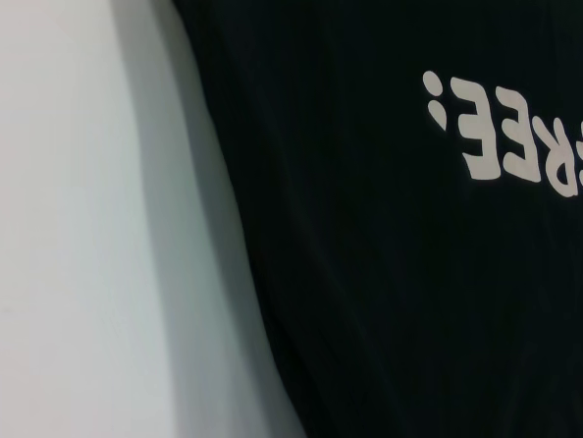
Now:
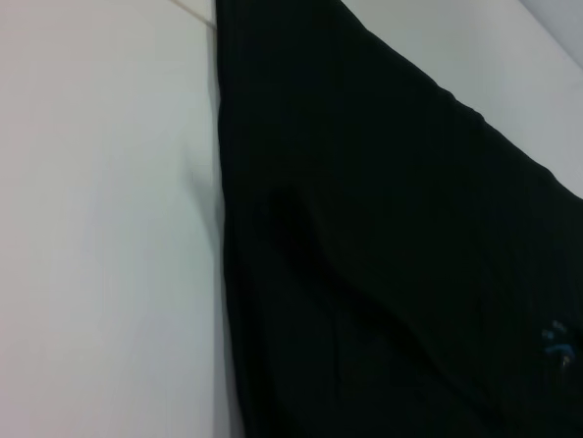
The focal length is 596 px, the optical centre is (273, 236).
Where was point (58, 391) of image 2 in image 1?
[18, 157]
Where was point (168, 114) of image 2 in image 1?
out of view
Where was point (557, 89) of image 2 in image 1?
out of view
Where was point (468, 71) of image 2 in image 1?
out of view
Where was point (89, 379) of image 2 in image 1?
[49, 143]
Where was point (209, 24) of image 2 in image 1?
out of view
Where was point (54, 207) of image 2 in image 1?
out of view
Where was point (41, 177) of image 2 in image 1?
out of view
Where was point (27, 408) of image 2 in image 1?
out of view
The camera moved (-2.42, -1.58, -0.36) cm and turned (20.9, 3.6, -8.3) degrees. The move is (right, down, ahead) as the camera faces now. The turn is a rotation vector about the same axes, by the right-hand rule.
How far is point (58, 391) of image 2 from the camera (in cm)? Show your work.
Same point in image 1: (18, 157)
Lens distortion: small
With the camera's turn undone = (18, 157) rotated by (-20.9, -3.6, 8.3) degrees = (-31, 337)
Shift in x = -31 − 58 = -89 px
Pixels from centre = -31 − 273 = -304 px
Depth = (focal length × move right − pixels from centre × move ahead) ÷ shift = (596 × (-2.42) − (-304) × (-0.36)) ÷ (-89) = (-1442.32 − 109.44) ÷ (-89) = -1551.76 ÷ (-89) = 17.4 cm
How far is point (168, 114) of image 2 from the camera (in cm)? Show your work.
Same point in image 1: out of view, so can't triangulate
Depth ≈ 26.3 cm
